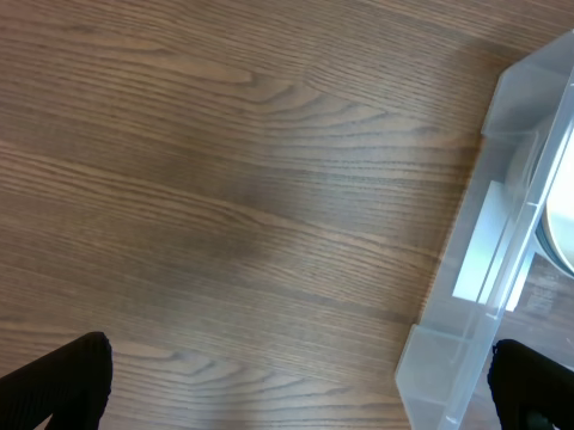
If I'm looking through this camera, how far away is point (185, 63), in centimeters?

36.0 centimeters.

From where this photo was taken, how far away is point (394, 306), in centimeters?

39.6 centimeters.

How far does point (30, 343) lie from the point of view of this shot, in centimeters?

39.4 centimeters.

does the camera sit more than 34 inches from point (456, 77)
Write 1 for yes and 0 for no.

0

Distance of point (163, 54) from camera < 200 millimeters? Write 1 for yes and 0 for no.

0

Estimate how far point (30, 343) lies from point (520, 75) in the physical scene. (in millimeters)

535 millimeters.

